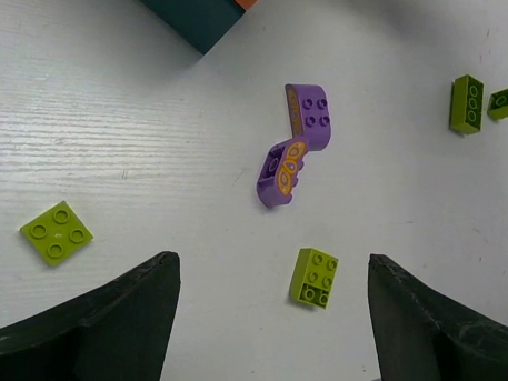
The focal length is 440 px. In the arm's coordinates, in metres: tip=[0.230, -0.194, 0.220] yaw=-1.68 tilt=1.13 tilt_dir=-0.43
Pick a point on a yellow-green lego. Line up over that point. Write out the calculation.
Yellow-green lego: pixel (57, 232)
Going straight down, the gripper lands at: (123, 270)
Gap right in the picture ≈ -0.049 m
Gap up in the picture ≈ 0.024 m
Picture right, in the arm's axes = (cos(yaw), sin(yaw)) = (cos(-1.68), sin(-1.68)) = (-0.109, -0.994)
Picture up, in the arm's axes = (-sin(yaw), cos(yaw)) = (0.994, -0.109)
Move = gap right × picture right + gap up × picture up = -0.049 × (-0.109, -0.994) + 0.024 × (0.994, -0.109) = (0.029, 0.046) m
Target = tip + move = (0.230, -0.194) + (0.029, 0.046) = (0.259, -0.148) m
Length of the move = √(0.029² + 0.046²) = 0.054 m
Lined up before moving (within 0.02 m)? 0.054 ≥ 0.02, so no
